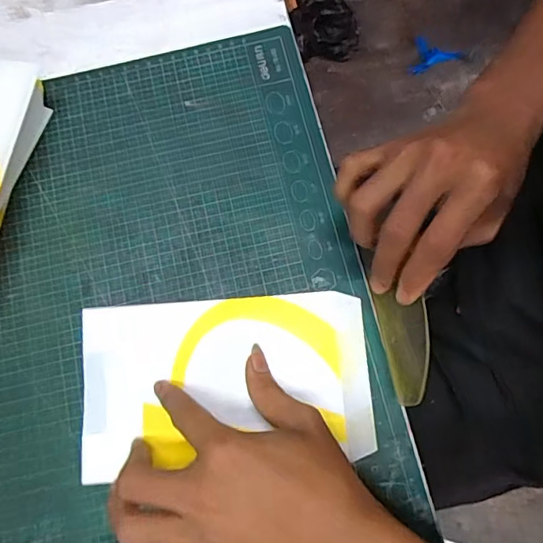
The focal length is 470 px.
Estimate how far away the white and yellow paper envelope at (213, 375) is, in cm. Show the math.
Edge pixels: (83, 397), (369, 372)
Actual size ≈ 19.8 cm
Apparent size = √((369 - 83)² + (397 - 372)²) = 287 px
Depth = focal length × actual size / apparent size = 470 × 19.8 / 287 = 32.4 cm
